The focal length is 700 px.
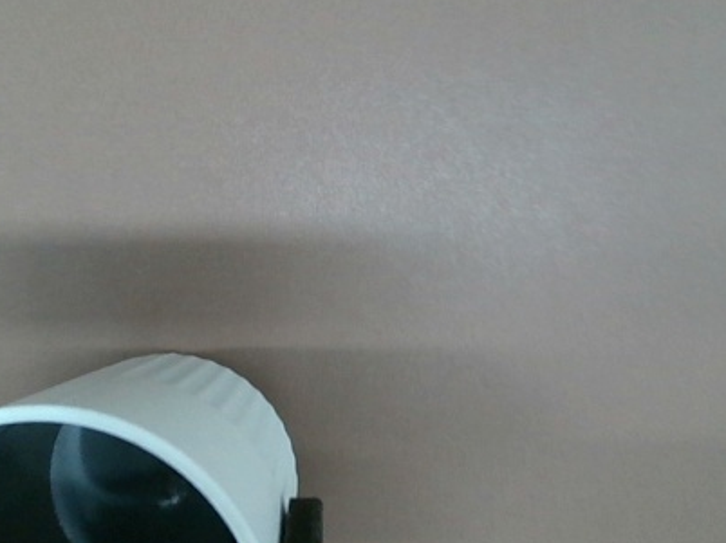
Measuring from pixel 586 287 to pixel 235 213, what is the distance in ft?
0.371

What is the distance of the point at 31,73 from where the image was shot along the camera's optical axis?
0.211 meters

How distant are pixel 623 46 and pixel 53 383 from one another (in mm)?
209

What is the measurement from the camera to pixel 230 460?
142mm

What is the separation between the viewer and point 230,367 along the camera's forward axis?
8.66 inches

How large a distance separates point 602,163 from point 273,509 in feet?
0.482

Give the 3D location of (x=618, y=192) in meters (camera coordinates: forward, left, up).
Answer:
(0.224, -0.080, 0.025)

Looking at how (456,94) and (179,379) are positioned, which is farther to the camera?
(456,94)

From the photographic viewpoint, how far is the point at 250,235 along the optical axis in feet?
0.715

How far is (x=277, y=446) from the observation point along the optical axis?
0.636 feet

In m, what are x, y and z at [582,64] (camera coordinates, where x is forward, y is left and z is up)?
(0.222, -0.068, 0.065)

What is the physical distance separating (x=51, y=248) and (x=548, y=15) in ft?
0.561

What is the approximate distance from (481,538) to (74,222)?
16.5cm

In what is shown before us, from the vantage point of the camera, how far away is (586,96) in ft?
0.729

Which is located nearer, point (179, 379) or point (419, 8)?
point (179, 379)

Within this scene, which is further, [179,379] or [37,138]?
[37,138]

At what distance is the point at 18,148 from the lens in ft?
0.696

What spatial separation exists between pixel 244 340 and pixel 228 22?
99 millimetres

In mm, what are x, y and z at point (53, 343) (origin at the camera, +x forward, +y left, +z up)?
(216, 98, -23)

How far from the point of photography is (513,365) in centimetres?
22.5

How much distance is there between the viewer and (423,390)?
22.4cm
